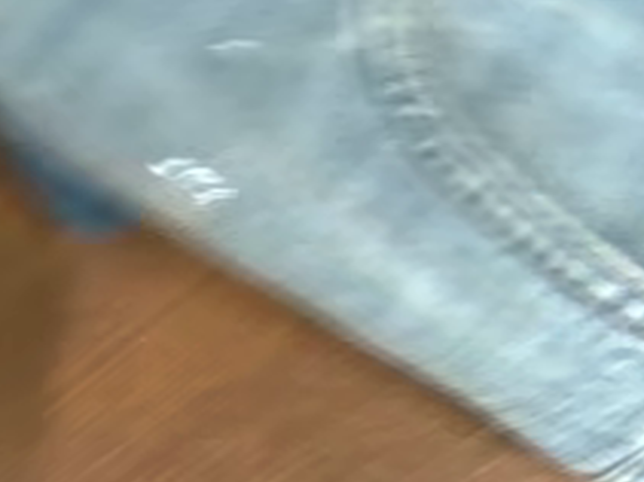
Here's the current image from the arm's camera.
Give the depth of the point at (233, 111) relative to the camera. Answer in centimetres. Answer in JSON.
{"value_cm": 18.5}
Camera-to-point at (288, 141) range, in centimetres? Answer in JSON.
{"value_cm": 18.7}
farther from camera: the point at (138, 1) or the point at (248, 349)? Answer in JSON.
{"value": "point at (248, 349)"}
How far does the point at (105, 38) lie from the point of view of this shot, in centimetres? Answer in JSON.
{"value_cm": 18.0}
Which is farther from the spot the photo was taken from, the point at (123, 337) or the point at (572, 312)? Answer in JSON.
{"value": "point at (123, 337)"}
